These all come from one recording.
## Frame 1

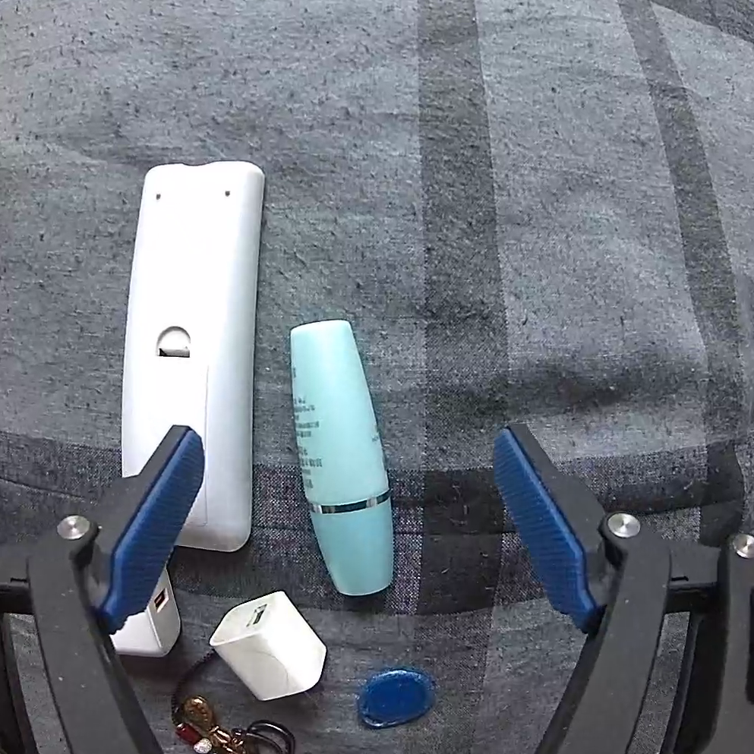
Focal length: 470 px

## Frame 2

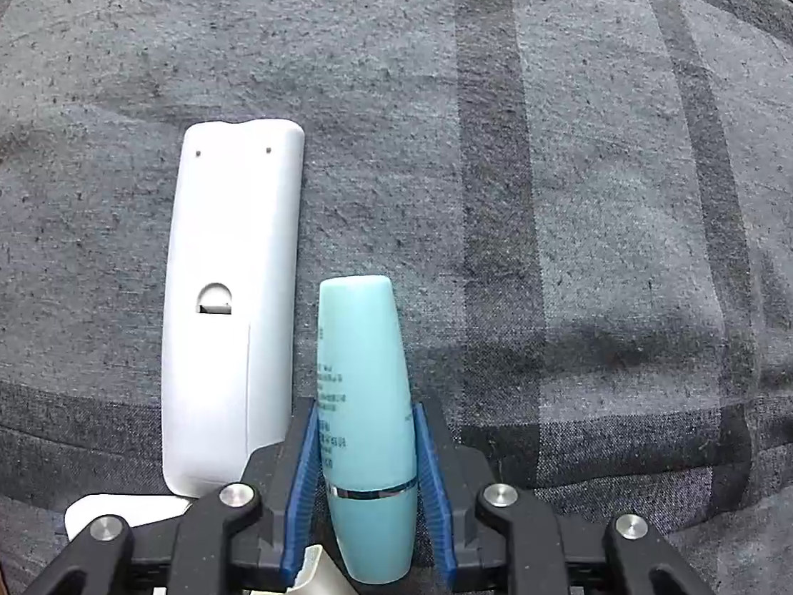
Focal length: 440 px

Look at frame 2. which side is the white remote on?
Left
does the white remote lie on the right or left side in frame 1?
Left
